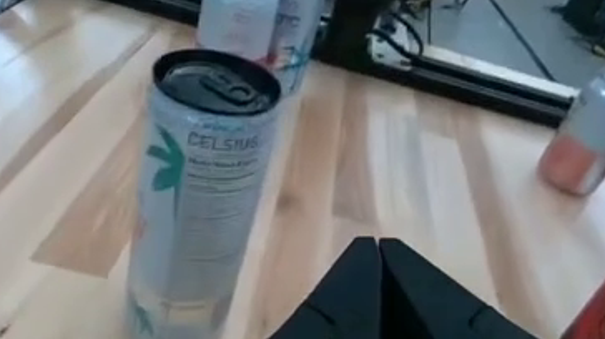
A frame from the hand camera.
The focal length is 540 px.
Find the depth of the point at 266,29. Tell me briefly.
The point at 266,29 has a depth from the camera of 477 millimeters.

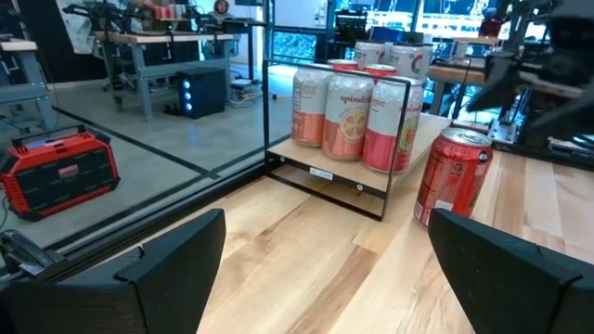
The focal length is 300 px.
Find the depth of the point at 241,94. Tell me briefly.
The point at 241,94 has a depth from the camera of 3608 millimeters.

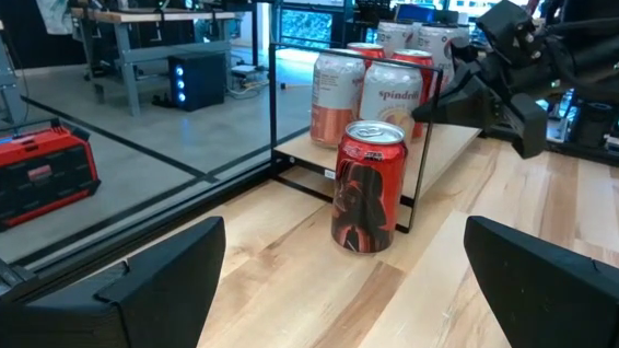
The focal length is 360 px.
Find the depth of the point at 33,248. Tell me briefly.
The point at 33,248 has a depth from the camera of 1549 millimeters.

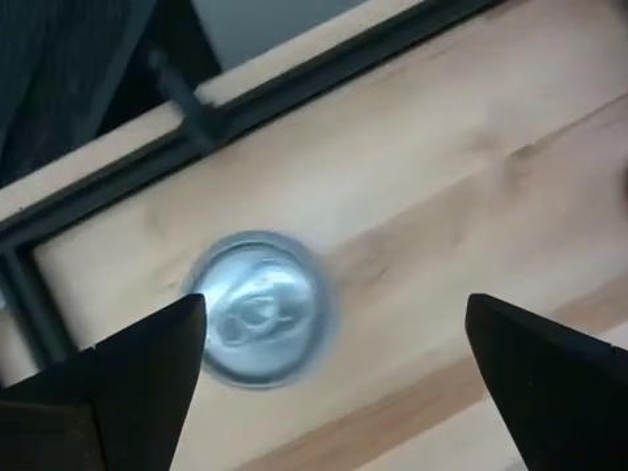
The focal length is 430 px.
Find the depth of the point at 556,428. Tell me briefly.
The point at 556,428 has a depth from the camera of 77 millimeters.

